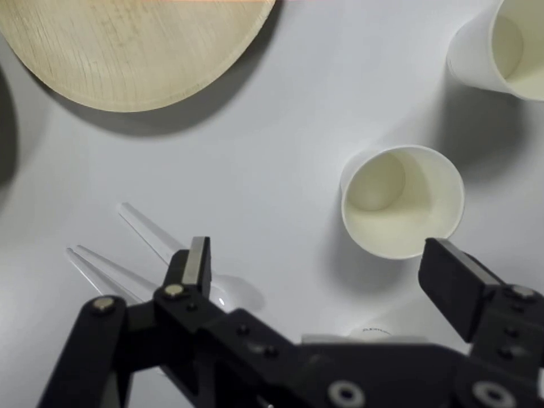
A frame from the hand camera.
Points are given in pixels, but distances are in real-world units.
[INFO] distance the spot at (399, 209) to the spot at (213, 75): 19.2 cm
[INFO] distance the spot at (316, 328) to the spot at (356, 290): 5.6 cm
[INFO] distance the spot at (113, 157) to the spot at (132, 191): 3.7 cm
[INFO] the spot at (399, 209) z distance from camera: 34.3 cm
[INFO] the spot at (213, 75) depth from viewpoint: 30.3 cm
